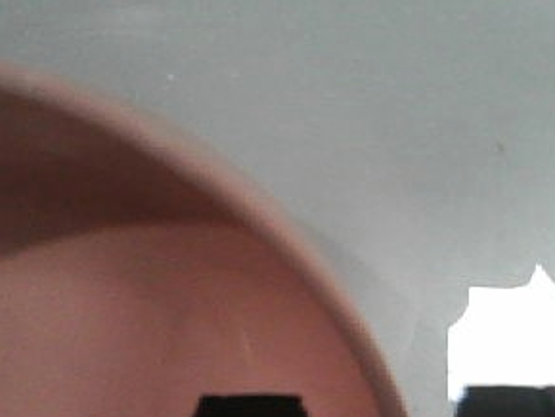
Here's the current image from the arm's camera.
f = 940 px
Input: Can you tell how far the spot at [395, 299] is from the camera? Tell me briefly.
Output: 181 mm or so.
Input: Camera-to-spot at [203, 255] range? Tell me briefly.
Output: The spot at [203, 255] sits about 169 mm away.
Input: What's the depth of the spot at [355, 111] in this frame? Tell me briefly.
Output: The spot at [355, 111] sits about 176 mm away.
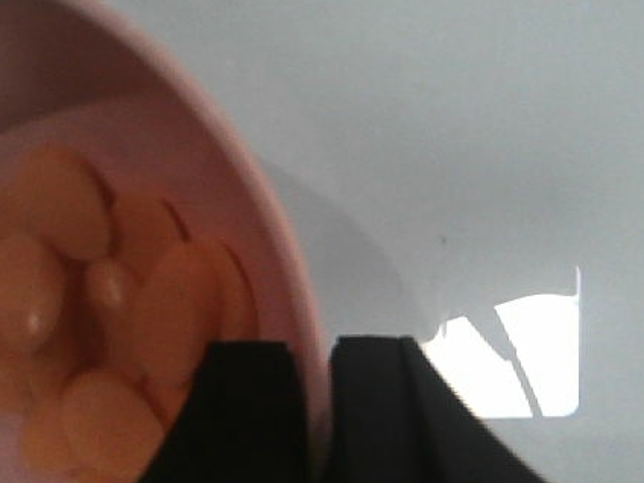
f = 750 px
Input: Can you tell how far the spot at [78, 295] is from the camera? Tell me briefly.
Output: 155 mm or so.
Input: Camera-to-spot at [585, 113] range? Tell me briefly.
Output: The spot at [585, 113] sits about 159 mm away.
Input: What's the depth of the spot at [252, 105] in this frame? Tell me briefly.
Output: The spot at [252, 105] sits about 160 mm away.
